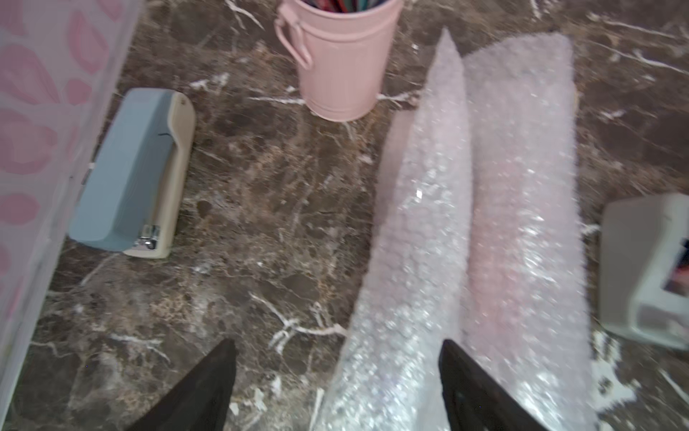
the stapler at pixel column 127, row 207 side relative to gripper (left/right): left
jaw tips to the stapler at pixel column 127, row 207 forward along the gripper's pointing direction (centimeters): 11
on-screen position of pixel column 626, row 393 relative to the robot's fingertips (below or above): below
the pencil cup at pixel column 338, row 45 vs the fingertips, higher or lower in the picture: higher
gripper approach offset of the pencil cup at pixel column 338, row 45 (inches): 6
